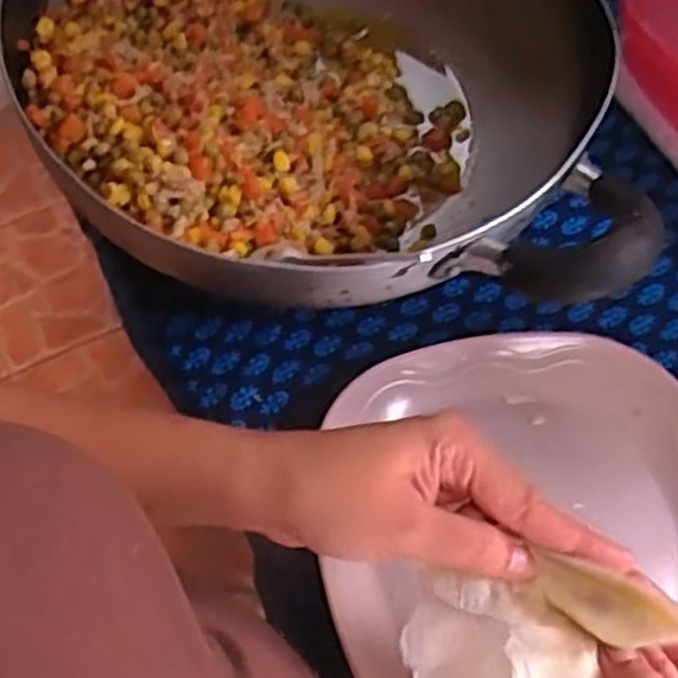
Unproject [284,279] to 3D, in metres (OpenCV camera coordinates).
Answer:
(-0.026, -0.027, 0.393)

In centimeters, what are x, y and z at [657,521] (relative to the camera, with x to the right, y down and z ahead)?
(16.8, 9.8, 45.0)

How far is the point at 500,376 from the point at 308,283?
0.137 m

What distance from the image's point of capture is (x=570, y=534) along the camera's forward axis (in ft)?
1.038

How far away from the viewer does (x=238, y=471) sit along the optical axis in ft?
1.067

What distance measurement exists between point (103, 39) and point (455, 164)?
0.217 m

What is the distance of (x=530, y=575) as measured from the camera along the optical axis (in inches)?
13.04

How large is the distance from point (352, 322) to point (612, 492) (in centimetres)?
17.1

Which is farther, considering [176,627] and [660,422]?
[660,422]

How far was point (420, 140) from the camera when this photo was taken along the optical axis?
0.534 meters

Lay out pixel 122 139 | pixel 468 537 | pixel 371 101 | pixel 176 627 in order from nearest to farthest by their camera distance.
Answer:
pixel 176 627 < pixel 468 537 < pixel 122 139 < pixel 371 101

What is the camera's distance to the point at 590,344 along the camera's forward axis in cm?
47.5

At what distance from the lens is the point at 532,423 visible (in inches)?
18.46

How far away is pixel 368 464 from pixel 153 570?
0.100 metres

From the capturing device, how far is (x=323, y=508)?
1.037ft

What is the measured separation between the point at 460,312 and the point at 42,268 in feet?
3.758

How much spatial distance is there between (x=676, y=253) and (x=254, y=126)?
26.2cm

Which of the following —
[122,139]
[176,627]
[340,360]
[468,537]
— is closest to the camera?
[176,627]

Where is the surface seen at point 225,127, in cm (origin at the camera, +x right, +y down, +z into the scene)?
(-6.2, -11.3, 46.5)

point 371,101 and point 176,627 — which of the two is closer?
point 176,627

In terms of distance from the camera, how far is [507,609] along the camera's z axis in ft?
1.057

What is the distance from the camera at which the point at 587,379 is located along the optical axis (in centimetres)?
47.4

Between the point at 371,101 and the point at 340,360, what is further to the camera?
the point at 371,101
